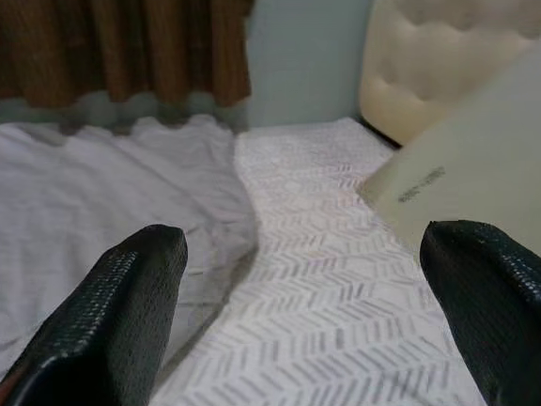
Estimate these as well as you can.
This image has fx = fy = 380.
Compared to pixel (231,339), how much farther from the lens is pixel (194,182)? (in cm)
=> Approximately 30.4 cm.
Compute the depth of pixel (159,390) in camera coordinates. (in cm)
=> Approximately 39.7 cm.
Can you tell how far pixel (432,390) is from the camera? (in cm)
=> Approximately 39.7 cm.
Guess how far pixel (435,293) is from the lens. (in cm)
=> Approximately 9.7 cm.
